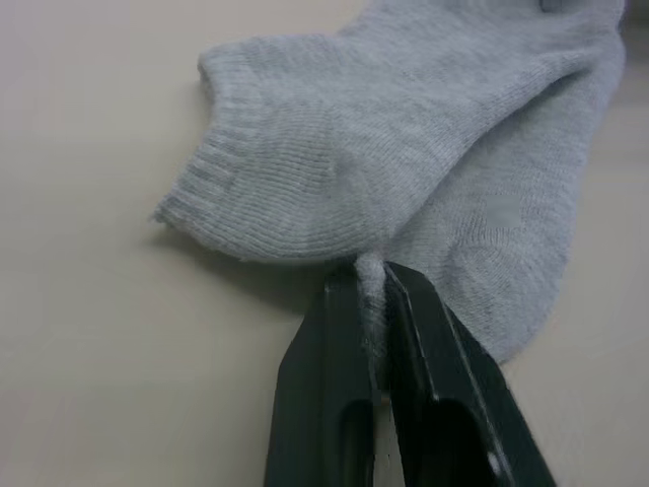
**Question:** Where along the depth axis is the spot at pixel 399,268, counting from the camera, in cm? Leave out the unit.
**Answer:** 8.4

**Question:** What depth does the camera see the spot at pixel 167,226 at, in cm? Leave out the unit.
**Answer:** 9.7

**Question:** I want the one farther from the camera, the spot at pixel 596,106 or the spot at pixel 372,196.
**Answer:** spot at pixel 596,106

